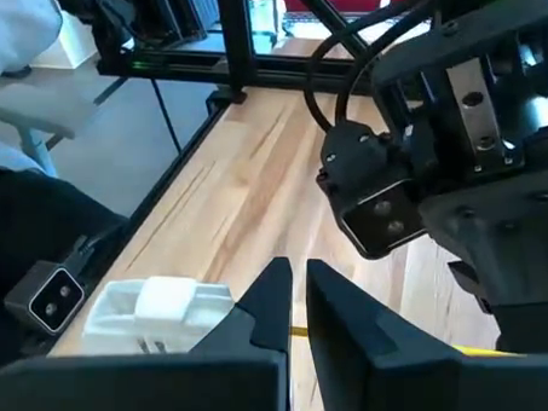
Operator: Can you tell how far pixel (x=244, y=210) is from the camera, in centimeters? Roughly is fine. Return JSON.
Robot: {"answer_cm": 42}
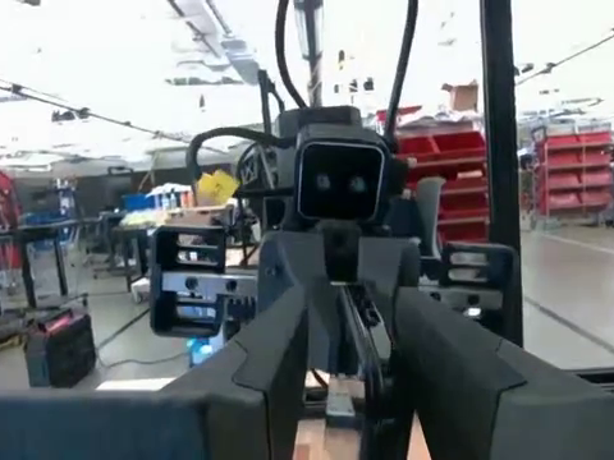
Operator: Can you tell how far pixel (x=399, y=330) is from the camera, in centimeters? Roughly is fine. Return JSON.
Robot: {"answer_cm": 10}
